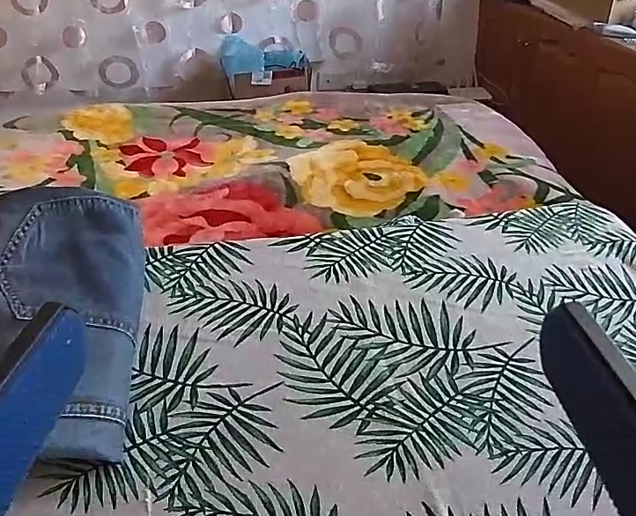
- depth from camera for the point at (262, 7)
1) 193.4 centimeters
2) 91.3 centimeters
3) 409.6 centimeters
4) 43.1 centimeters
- 1
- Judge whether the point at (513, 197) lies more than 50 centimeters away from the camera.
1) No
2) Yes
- 2
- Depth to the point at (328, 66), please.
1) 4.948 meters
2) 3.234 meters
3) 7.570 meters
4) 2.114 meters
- 4
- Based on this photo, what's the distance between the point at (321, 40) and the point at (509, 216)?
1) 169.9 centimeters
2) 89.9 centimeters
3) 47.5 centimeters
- 1
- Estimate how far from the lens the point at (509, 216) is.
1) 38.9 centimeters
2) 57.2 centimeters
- 2
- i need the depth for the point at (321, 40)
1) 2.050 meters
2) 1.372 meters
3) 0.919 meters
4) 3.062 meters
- 1
